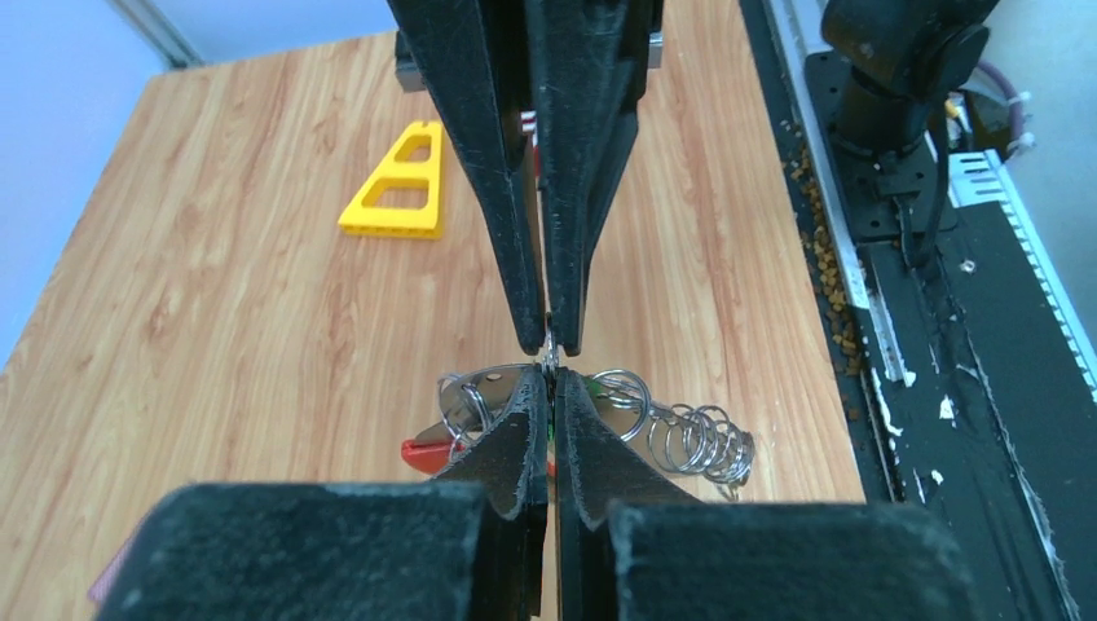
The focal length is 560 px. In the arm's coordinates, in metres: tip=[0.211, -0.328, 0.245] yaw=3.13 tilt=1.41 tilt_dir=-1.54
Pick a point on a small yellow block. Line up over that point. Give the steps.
Small yellow block: at (368, 219)
Going straight down, the gripper lands at: (640, 522)
Offset right in the picture ~ -0.219 m
Offset up in the picture ~ 0.254 m
Picture right, in the arm's axes = (cos(yaw), sin(yaw)) = (cos(3.13), sin(3.13)) = (-1.000, 0.012)
Picture up, in the arm's axes = (-sin(yaw), cos(yaw)) = (-0.012, -1.000)
Move = offset right * picture right + offset up * picture up = -0.219 * (-1.000, 0.012) + 0.254 * (-0.012, -1.000) = (0.216, -0.257) m
Goal = tip + move = (0.211, -0.328) + (0.216, -0.257) = (0.427, -0.585) m
Distance to move = sqrt(0.216**2 + (-0.257)**2) = 0.336 m
Lined up before the move (within 0.02 m)? 0.336 >= 0.02, so no
